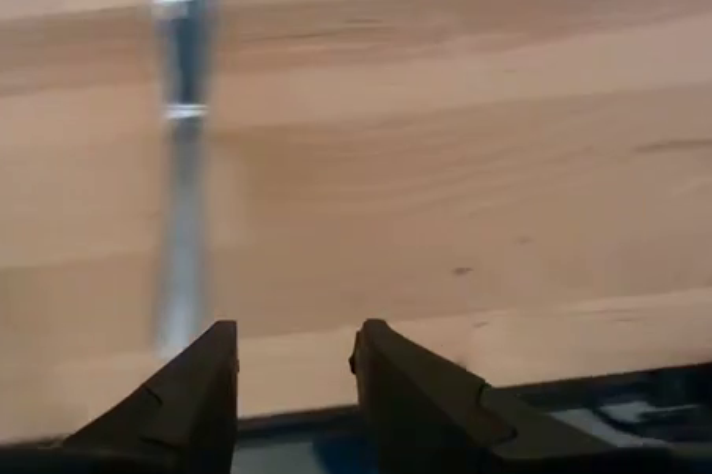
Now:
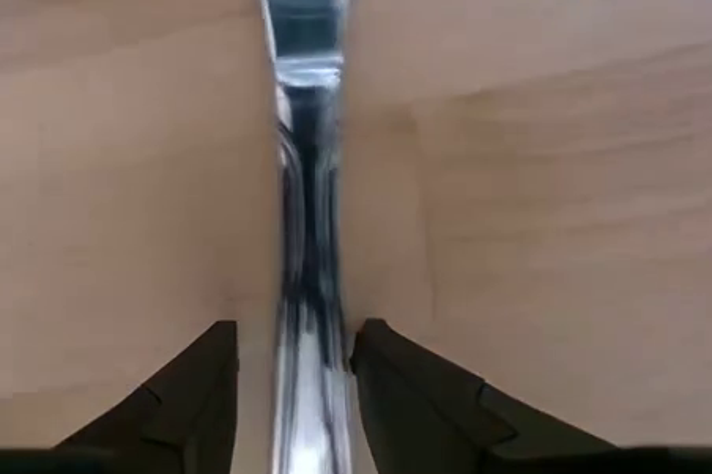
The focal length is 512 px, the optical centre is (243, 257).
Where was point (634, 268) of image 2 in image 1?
[344, 223]
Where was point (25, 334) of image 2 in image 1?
[33, 234]
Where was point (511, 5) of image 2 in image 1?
[285, 95]
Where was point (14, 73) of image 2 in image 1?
[45, 97]
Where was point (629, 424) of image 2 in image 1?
[346, 305]
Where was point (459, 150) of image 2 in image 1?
[262, 158]
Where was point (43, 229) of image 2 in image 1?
[50, 177]
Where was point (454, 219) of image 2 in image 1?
[259, 191]
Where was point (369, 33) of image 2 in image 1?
[221, 100]
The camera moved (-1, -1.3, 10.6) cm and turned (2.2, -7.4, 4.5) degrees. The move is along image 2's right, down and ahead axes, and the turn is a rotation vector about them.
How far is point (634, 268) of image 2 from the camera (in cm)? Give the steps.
Match in image 1: (344, 223)
Lens distortion: small
Without the rotation = (344, 223) rotated by (-2.2, 7.4, -4.5) degrees = (412, 231)
Parallax in x = 412 − 634 = -222 px
Pixels from centre = 412 − 243 = 169 px
Depth = (focal length × move right − pixels from centre × move ahead) / parallax = (512 × (-1) − 169 × 10.6) / (-222) = (-512 − 1791.4) / (-222) = -2303.4 / (-222) = 10.4 cm
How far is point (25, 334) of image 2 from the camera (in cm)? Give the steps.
Match in image 1: (33, 234)
Lens distortion: small
Without the rotation = (33, 234) rotated by (-2.2, 7.4, -4.5) degrees = (106, 268)
Parallax in x = 106 − 25 = 81 px
Pixels from centre = 106 − 243 = -137 px
Depth = (focal length × move right − pixels from centre × move ahead) / parallax = (512 × (-1) − (-137) × 10.6) / 81 = (-512 − (-1452.2)) / 81 = 940.2 / 81 = 11.6 cm
